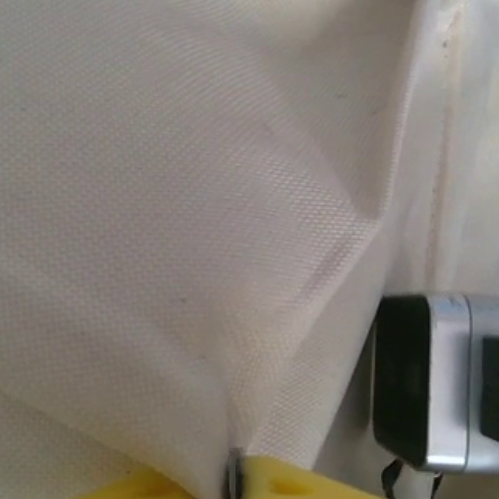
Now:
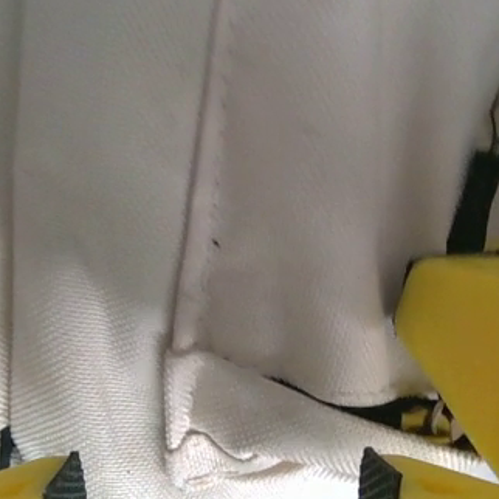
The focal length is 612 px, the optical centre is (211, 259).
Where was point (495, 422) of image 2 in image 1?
on the gripper
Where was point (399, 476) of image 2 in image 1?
on the gripper
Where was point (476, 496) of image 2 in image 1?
on the gripper
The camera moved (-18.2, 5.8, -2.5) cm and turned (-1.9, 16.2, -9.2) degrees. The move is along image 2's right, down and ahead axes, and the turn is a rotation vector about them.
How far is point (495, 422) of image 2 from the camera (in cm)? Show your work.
In image 1: it moves with the camera, so can't triangulate
Depth ~ 8.7 cm
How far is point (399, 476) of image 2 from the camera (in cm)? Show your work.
In image 1: it moves with the camera, so can't triangulate
Depth ~ 7.9 cm
